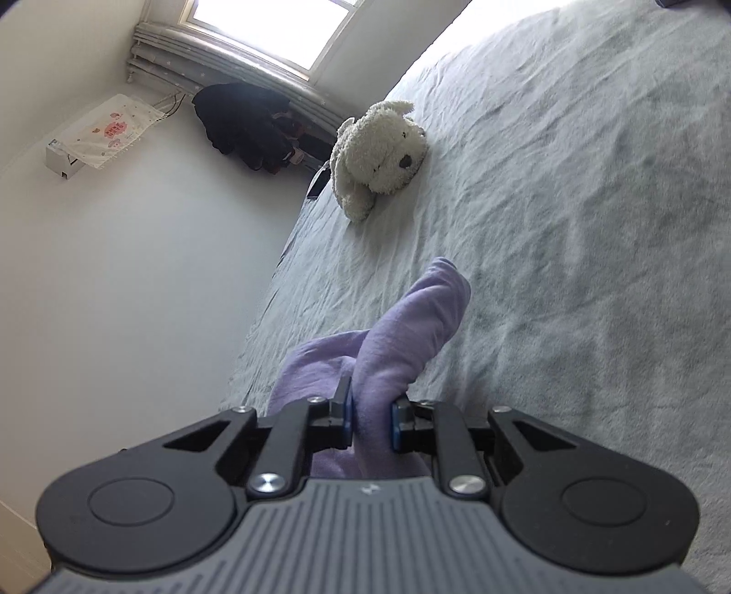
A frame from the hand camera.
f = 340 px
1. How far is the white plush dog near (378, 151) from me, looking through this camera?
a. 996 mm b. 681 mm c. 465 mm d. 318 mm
c
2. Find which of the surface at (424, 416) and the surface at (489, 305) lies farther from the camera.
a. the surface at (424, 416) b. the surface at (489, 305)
b
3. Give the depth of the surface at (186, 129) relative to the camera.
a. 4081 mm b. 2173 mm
b
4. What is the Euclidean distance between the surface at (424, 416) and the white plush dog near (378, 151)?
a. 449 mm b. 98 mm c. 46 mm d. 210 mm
a
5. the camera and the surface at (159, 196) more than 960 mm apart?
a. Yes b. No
a
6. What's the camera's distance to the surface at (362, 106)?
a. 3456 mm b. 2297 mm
b
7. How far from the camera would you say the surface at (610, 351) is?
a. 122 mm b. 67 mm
a
